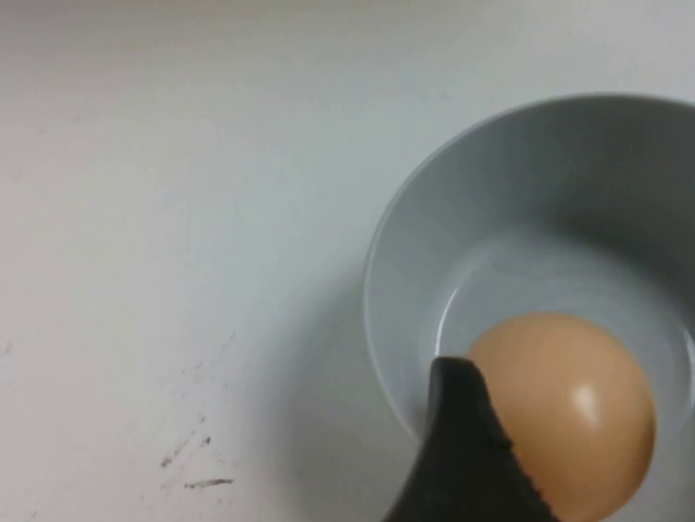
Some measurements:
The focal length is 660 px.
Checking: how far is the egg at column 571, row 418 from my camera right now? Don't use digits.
fifteen centimetres

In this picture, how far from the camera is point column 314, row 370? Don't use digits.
twenty-one centimetres

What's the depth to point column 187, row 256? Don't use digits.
twenty-five centimetres

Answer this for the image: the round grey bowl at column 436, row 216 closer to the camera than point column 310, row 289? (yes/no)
yes

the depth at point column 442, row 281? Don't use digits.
twenty-one centimetres

